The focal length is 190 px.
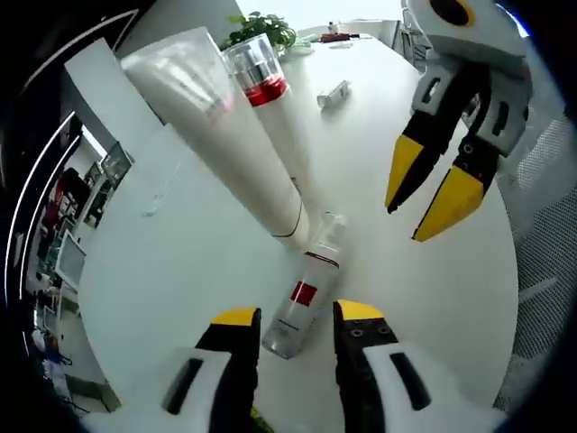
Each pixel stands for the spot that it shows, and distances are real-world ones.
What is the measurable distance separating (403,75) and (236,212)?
50.8 centimetres

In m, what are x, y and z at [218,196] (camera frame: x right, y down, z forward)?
(-0.107, -0.030, 0.262)

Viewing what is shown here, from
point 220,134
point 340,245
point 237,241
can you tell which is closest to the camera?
point 220,134

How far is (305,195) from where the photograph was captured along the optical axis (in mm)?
192

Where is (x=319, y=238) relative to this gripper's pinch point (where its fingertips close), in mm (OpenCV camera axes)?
(24, -33, 25)

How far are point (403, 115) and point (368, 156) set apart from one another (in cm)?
12.4

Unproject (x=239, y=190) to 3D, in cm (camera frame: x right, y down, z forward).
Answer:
(-2.9, -1.4, 10.1)

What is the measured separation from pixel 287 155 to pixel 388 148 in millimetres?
146

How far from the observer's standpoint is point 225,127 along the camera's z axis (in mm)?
75

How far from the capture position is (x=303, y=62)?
575 mm

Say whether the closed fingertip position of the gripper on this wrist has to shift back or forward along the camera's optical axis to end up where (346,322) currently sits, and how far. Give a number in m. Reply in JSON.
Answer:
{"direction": "back", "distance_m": 0.046}

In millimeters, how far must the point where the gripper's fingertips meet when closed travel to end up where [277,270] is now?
53

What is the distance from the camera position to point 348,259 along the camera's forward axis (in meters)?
0.160

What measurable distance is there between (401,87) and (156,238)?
56.8cm

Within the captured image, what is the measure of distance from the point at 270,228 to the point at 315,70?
1.868 feet

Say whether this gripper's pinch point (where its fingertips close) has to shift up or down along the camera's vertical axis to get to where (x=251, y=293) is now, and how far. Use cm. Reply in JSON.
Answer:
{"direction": "down", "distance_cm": 2.4}

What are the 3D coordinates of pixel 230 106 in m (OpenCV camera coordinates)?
(-0.030, -0.053, 0.078)

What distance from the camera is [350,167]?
212mm

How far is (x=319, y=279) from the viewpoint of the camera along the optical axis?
0.431ft

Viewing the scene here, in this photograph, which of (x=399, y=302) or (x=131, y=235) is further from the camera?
(x=131, y=235)

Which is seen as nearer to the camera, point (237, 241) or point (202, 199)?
point (237, 241)

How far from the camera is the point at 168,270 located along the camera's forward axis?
0.729 ft

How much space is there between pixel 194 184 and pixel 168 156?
26.9 cm

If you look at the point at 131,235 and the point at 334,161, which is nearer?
the point at 334,161

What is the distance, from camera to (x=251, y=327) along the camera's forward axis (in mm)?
79

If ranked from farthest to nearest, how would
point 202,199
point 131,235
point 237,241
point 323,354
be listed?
point 131,235 > point 202,199 > point 237,241 > point 323,354

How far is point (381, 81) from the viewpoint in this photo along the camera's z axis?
1.041ft
